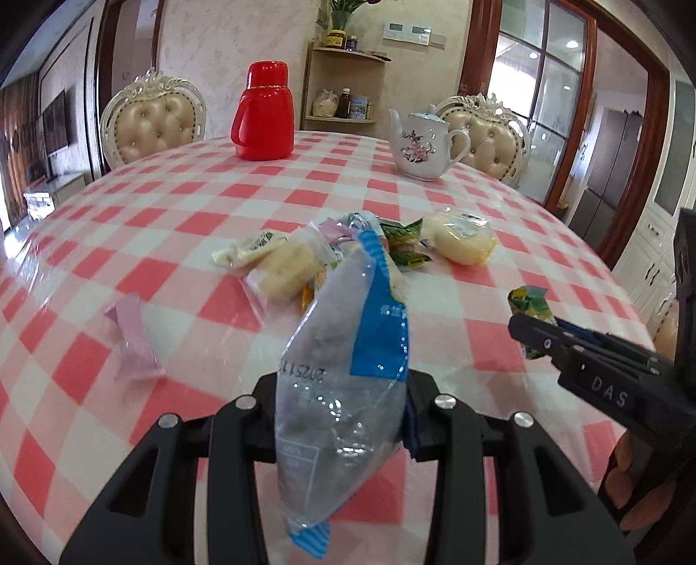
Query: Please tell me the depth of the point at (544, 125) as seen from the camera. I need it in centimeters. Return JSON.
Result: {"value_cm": 108.7}
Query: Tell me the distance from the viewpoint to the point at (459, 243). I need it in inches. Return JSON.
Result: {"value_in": 10.8}
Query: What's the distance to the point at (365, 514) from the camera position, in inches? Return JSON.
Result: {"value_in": 4.0}
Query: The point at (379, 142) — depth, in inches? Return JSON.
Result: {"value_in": 32.7}
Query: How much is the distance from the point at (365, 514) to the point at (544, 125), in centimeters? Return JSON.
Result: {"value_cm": 191.6}
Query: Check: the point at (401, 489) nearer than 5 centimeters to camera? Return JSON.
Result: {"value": false}
